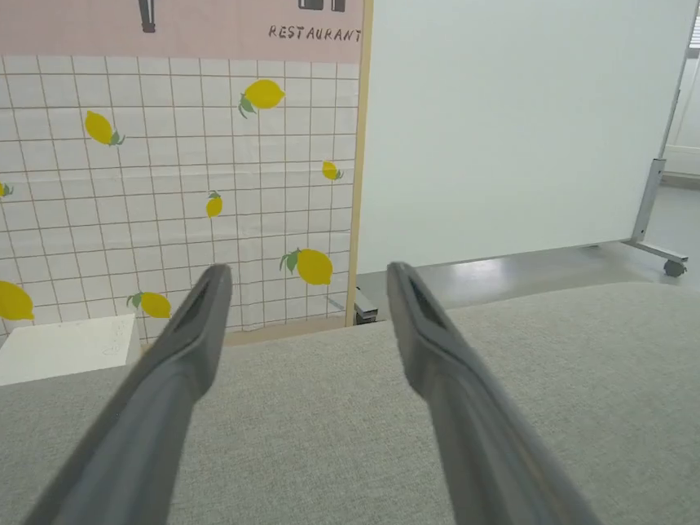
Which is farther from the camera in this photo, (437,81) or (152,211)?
(437,81)

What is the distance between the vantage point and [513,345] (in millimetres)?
374

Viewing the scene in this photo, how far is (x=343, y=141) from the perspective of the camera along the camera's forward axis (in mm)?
806

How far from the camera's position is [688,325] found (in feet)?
1.420

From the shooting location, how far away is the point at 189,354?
0.084 meters

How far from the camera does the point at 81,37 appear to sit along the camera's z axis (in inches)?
22.11

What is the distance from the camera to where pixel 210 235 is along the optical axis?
0.771 metres

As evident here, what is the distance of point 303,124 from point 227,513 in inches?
27.03

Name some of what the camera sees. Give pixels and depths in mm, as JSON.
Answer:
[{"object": "rigid white box", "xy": [59, 347], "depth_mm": 655}, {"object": "lemon-print wall cloth", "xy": [59, 189], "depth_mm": 631}, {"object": "wheeled whiteboard", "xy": [508, 116], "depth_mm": 1144}]

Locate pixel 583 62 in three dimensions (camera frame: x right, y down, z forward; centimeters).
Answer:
(64.4, -55.8, 117.3)

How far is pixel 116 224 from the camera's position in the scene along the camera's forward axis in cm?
69.3

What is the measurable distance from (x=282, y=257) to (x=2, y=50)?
0.595 metres

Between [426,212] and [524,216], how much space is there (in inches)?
13.96

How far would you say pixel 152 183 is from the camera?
2.265ft

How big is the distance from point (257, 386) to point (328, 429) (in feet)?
0.214

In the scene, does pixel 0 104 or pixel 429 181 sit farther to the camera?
pixel 429 181

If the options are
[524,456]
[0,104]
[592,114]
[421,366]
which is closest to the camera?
[524,456]

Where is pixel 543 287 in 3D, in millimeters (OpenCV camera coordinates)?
(588, 75, 1319)
